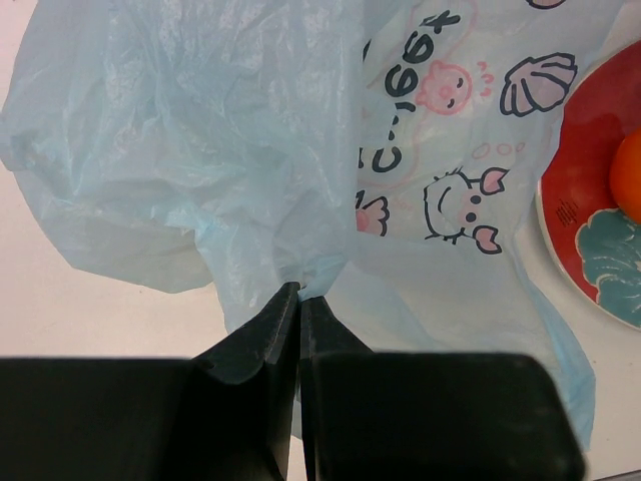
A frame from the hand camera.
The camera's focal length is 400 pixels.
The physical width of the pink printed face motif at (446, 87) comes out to 1.4 inches.
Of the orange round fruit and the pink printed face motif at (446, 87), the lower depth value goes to the orange round fruit.
